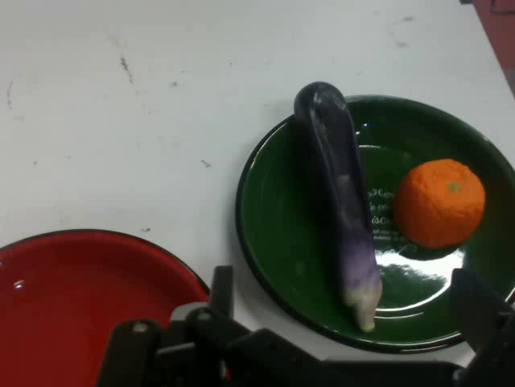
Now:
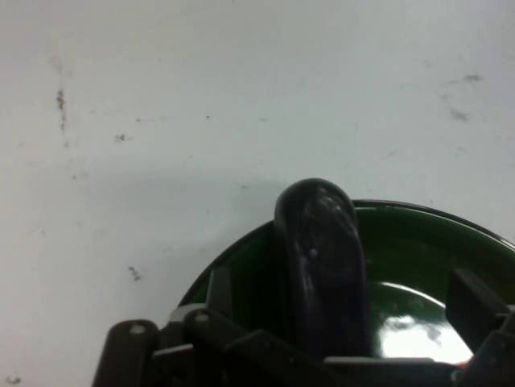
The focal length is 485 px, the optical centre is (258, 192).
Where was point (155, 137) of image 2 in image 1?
[197, 81]
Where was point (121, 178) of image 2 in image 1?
[181, 109]
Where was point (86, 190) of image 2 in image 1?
[159, 119]
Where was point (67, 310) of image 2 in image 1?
[167, 188]
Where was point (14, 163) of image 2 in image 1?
[103, 107]
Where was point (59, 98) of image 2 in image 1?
[122, 63]
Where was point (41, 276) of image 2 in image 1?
[144, 172]
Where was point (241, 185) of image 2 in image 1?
[263, 104]
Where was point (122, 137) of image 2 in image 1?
[175, 83]
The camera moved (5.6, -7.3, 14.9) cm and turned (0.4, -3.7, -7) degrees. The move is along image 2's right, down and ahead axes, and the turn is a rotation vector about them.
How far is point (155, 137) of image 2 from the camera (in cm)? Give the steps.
Match in image 1: (197, 81)
Lens distortion: small
Without the rotation = (197, 81) rotated by (-0.4, 3.7, 7) degrees = (242, 80)
Shift in x = 242 − 155 = 87 px
Pixels from centre = 242 − 258 = -16 px
Depth = (focal length × move right − pixels from centre × move ahead) / shift = (485 × 5.6 − (-16) × 14.9) / 87 = (2716 − (-238.4)) / 87 = 2954.4 / 87 = 34.0 cm
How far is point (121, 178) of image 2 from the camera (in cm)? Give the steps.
Match in image 1: (181, 109)
Lens distortion: small
Without the rotation = (181, 109) rotated by (-0.4, 3.7, 7) degrees = (223, 106)
Shift in x = 223 − 121 = 102 px
Pixels from centre = 223 − 258 = -35 px
Depth = (focal length × move right − pixels from centre × move ahead) / shift = (485 × 5.6 − (-35) × 14.9) / 102 = (2716 − (-521.5)) / 102 = 3237.5 / 102 = 31.7 cm
